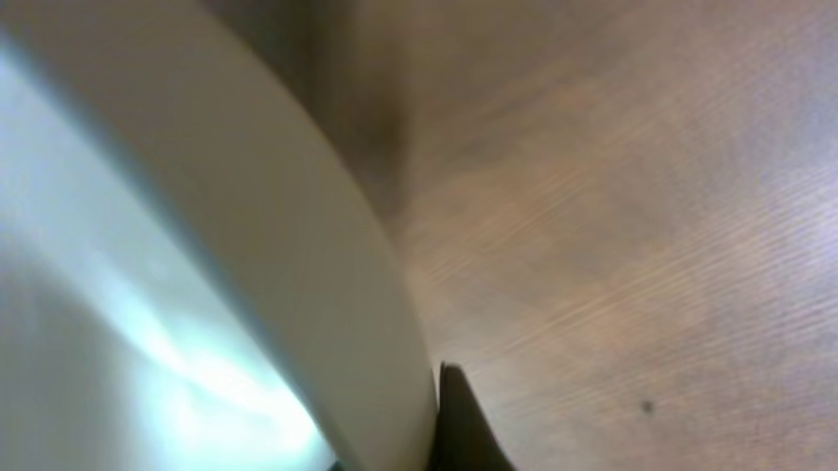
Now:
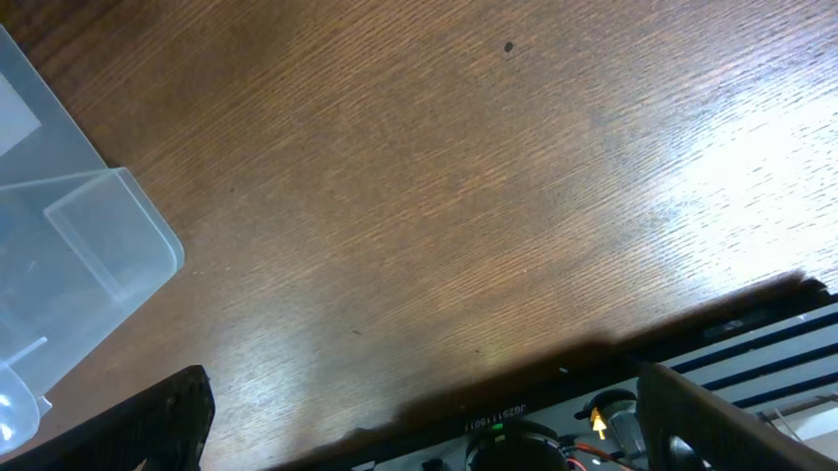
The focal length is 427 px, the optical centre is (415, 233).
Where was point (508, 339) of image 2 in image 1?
out of view
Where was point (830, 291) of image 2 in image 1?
out of view
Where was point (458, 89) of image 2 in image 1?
[592, 436]
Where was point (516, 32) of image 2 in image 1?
[658, 393]
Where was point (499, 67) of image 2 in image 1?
[640, 423]
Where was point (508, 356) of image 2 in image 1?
out of view
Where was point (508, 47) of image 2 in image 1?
[649, 406]
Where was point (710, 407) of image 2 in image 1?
on the gripper
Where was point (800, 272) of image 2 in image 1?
out of view
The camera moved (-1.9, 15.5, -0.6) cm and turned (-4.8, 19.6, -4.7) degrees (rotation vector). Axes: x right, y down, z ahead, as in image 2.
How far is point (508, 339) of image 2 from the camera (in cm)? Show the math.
Same point in image 1: out of view, so can't triangulate
Depth ≈ 27.6 cm
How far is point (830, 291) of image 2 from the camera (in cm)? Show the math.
Same point in image 1: out of view, so can't triangulate
Depth ≈ 23.6 cm
